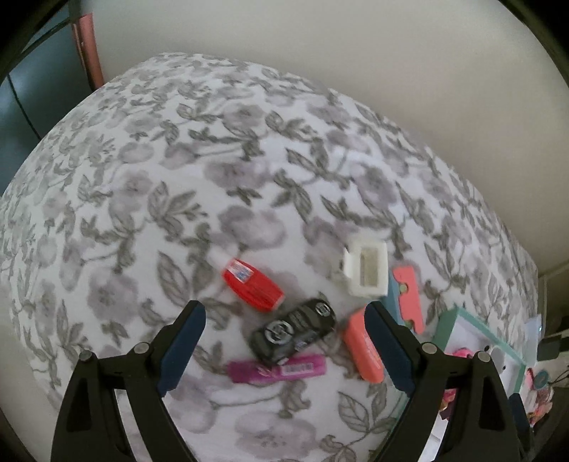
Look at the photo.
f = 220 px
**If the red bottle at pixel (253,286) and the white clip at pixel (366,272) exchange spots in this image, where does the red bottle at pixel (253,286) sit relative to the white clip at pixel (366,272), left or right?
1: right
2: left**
1: right

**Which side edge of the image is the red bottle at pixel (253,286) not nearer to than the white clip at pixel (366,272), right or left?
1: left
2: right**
2: right

